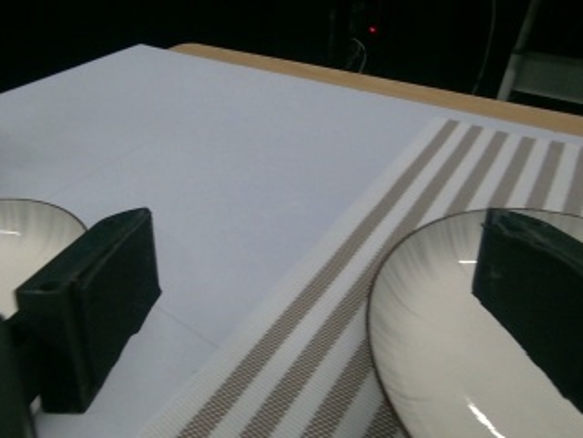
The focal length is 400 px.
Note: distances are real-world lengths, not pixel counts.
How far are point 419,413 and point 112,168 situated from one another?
311mm

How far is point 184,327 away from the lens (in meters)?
0.218

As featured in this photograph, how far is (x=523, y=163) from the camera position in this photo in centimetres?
32.5

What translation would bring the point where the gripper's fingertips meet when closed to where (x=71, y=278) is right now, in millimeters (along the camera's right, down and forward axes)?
(-45, 2, -45)

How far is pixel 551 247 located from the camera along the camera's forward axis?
7.8 centimetres

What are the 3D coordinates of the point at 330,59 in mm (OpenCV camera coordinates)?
(172, -702, 1744)

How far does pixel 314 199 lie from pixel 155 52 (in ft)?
1.491

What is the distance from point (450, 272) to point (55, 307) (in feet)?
0.723

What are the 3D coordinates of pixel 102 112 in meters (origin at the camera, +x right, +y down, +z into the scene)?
(-0.215, -0.121, 0.444)

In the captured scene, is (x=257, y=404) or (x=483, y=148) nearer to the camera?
(x=257, y=404)

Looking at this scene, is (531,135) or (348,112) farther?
(348,112)

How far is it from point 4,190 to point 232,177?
0.198 metres

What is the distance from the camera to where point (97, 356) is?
73 millimetres

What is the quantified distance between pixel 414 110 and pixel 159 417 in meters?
0.361

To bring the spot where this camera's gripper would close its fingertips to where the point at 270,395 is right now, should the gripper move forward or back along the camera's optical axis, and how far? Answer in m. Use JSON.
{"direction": "forward", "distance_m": 0.073}

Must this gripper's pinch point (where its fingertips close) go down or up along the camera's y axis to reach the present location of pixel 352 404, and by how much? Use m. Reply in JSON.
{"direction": "down", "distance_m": 0.076}

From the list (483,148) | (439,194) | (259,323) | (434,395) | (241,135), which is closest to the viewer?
(434,395)

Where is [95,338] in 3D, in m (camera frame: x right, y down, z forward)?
(-0.036, 0.022, 0.072)

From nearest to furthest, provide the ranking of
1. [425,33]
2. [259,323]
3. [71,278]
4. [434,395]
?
[71,278]
[434,395]
[259,323]
[425,33]

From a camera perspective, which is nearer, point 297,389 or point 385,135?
point 297,389

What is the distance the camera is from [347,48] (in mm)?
1890

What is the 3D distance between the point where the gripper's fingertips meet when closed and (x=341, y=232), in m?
0.162

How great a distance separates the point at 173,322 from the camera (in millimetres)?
221

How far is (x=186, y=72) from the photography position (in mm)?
534

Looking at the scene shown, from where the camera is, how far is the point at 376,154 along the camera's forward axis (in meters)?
0.348

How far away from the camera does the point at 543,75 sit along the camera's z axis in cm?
138.6
